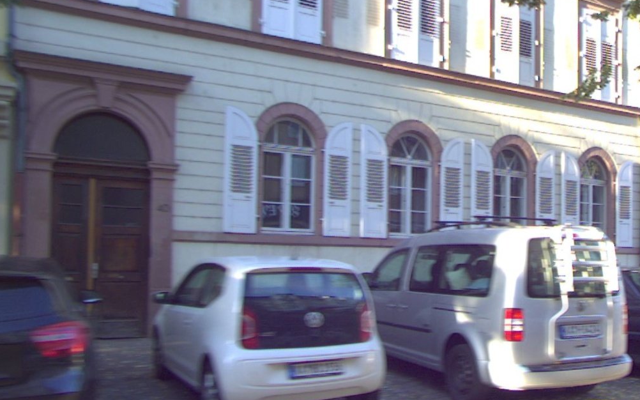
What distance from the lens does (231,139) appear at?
11.8m

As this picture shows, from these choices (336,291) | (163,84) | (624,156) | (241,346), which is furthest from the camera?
(624,156)

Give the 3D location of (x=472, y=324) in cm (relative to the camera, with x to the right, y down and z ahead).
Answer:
(151, 119, 608)

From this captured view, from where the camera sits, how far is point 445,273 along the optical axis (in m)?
6.80

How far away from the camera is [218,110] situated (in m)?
11.9

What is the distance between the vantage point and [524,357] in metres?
5.64

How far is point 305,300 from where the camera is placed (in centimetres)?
573

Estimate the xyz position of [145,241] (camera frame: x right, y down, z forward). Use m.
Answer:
(-2.87, 0.69, 11.30)

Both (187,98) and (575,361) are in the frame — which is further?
(187,98)

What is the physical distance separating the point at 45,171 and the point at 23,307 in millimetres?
6800

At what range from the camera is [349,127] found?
41.7 feet

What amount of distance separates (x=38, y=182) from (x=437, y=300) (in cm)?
697

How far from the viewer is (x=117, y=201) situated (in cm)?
1142

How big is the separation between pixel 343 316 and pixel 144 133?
261 inches

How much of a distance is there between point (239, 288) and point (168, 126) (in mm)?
6419

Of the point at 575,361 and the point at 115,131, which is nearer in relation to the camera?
the point at 575,361

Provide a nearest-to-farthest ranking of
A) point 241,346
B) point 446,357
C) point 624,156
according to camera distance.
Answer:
point 241,346, point 446,357, point 624,156

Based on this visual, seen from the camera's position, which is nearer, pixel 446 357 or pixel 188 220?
pixel 446 357

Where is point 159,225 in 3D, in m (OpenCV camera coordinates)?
(-2.66, 0.44, 11.36)

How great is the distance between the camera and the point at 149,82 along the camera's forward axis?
11436 millimetres

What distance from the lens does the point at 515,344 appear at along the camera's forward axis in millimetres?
5682

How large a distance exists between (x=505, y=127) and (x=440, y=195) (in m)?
2.40

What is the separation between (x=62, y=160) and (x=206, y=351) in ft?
21.8
